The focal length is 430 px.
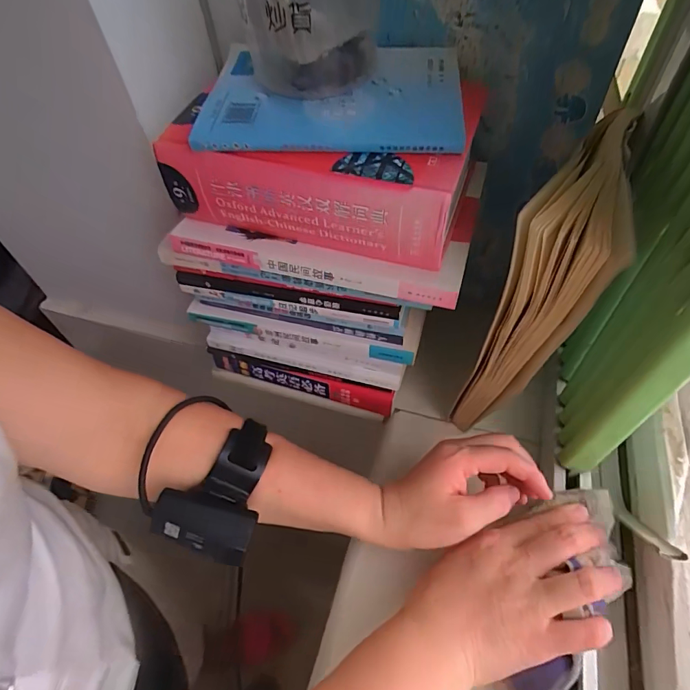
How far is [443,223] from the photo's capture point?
27.0 centimetres

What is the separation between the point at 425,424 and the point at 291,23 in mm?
361

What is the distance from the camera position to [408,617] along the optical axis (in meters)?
0.29

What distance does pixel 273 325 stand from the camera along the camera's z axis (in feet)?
1.38

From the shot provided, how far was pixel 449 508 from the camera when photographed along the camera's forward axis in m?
0.31

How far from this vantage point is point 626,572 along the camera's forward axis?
31.4 cm

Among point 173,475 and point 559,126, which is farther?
point 559,126

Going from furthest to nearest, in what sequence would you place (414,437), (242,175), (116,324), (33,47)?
(116,324) → (414,437) → (33,47) → (242,175)

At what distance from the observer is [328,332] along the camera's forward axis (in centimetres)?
41.2

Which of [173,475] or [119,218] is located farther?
[119,218]

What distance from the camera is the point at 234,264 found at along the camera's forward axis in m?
0.35

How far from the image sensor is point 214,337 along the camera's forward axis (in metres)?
0.45

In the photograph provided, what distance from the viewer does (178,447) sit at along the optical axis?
0.32 meters

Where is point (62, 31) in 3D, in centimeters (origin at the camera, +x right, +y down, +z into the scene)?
(-20.6, -22.8, 31.4)

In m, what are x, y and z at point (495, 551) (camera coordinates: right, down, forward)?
(0.106, 0.146, 0.306)

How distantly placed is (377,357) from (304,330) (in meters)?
0.07

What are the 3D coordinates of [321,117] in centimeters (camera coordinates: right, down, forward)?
(-1.6, -15.3, 29.1)

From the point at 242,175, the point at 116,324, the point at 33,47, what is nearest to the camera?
the point at 242,175

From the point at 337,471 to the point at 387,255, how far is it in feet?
0.57

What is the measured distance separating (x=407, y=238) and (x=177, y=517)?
9.63 inches

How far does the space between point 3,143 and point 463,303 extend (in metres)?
0.54

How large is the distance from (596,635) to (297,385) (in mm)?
318

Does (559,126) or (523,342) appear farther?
(559,126)
